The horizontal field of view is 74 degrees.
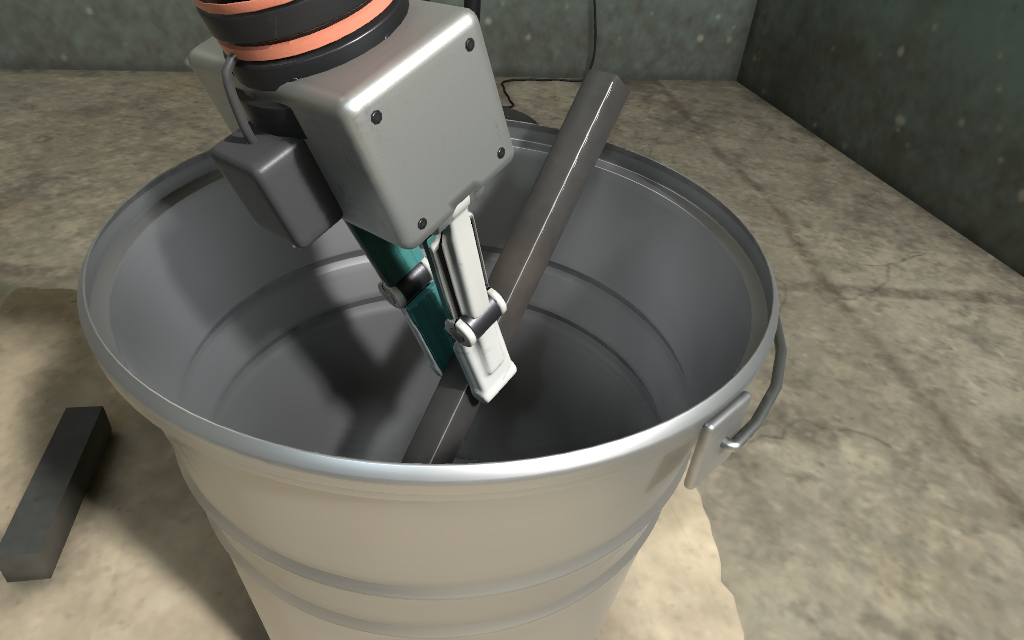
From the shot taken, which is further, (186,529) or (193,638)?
(186,529)

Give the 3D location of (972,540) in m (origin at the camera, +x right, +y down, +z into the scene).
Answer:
(0.467, 0.223, 0.693)

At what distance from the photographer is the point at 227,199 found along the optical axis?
35.0 centimetres

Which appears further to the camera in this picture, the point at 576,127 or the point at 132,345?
the point at 576,127

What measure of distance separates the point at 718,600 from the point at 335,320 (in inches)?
12.13

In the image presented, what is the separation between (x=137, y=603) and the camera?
41.7 cm

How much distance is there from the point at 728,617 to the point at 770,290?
257 millimetres

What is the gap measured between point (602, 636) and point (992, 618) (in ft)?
1.435

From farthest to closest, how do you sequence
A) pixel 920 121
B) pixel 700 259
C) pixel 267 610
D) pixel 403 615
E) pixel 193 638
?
pixel 920 121
pixel 193 638
pixel 700 259
pixel 267 610
pixel 403 615

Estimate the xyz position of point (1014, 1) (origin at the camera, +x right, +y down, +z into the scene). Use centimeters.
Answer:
(84.0, -53.3, 114.3)

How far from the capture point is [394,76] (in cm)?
20.2

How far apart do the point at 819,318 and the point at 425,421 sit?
2.660 feet

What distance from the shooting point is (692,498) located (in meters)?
0.516

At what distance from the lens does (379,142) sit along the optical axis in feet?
0.676

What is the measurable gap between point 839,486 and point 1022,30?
912 millimetres

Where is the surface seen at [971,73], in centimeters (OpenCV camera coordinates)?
(82.7, -44.4, 123.1)

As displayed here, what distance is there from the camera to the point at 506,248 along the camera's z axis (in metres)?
0.365

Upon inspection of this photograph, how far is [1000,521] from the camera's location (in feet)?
2.348

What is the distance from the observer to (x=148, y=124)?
1407mm

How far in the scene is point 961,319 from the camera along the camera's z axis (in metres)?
1.031

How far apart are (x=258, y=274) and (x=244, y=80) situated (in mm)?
176

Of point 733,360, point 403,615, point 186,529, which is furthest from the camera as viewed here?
point 186,529
